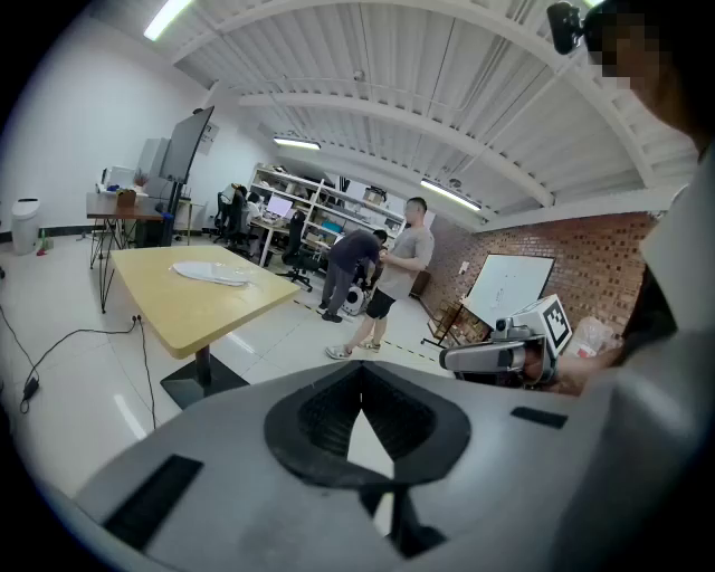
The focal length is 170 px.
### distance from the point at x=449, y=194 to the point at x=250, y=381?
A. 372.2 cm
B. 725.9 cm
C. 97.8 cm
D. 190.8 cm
A.

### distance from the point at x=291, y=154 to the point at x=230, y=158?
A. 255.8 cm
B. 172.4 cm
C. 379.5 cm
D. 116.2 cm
B.

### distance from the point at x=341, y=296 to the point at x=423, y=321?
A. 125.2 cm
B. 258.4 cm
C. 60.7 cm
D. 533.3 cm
B.

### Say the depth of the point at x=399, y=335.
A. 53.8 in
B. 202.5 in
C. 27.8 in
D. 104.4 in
D.

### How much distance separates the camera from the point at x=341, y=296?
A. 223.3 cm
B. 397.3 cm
A.

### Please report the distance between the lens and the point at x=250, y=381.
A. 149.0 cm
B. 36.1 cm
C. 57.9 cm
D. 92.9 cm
D.

